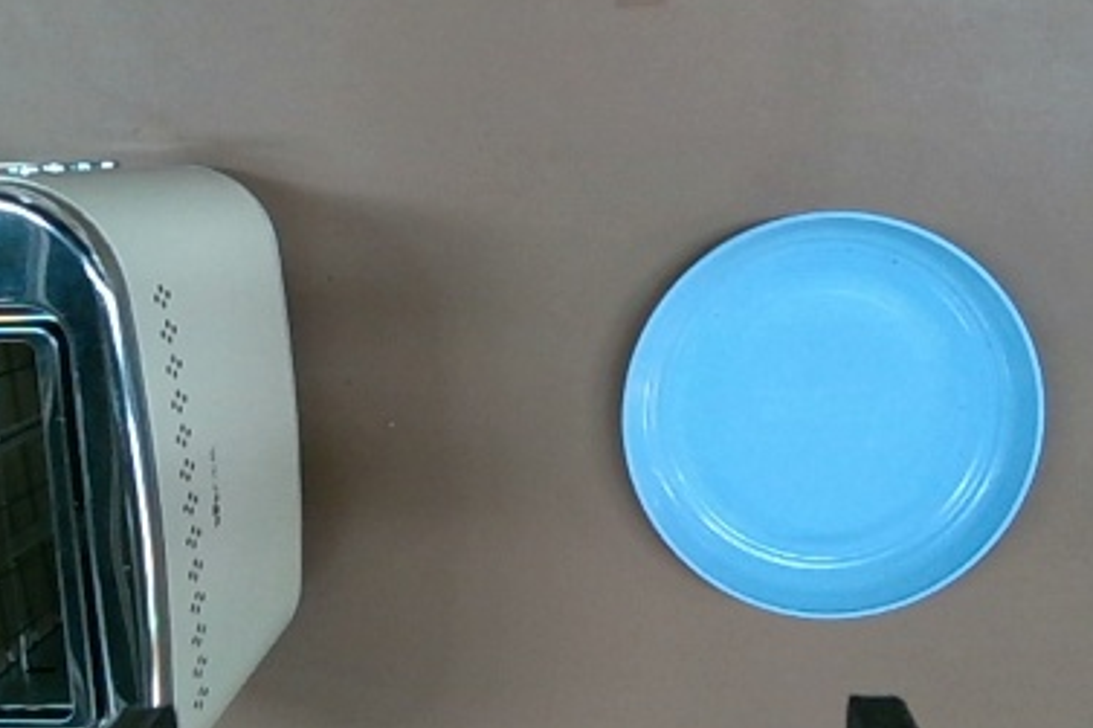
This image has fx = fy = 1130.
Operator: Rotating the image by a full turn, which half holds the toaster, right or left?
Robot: left
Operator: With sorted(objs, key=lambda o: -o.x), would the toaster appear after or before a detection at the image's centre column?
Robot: after
